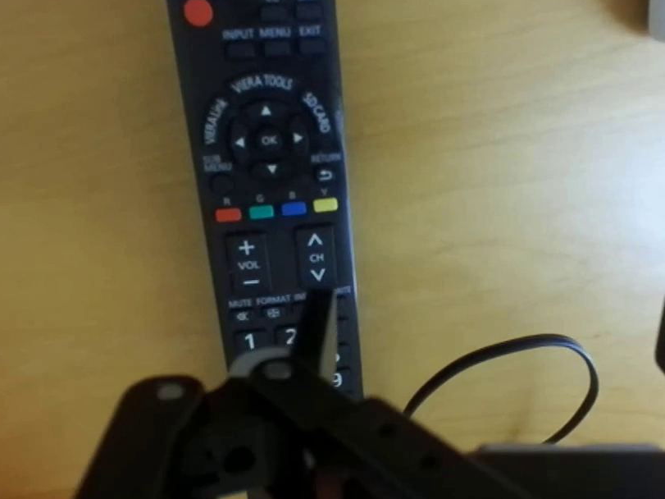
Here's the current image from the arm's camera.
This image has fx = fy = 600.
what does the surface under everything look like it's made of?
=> light-colored wood
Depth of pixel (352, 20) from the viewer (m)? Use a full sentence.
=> Pixel (352, 20) lies at roughly 0.210 metres from the camera.
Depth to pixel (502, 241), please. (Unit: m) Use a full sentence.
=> Pixel (502, 241) sits 0.242 metres from the camera.
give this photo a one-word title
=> remote
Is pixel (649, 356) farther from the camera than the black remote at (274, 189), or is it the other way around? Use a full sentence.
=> Of pixel (649, 356) and the black remote at (274, 189), the more distant from the viewpoint is pixel (649, 356).
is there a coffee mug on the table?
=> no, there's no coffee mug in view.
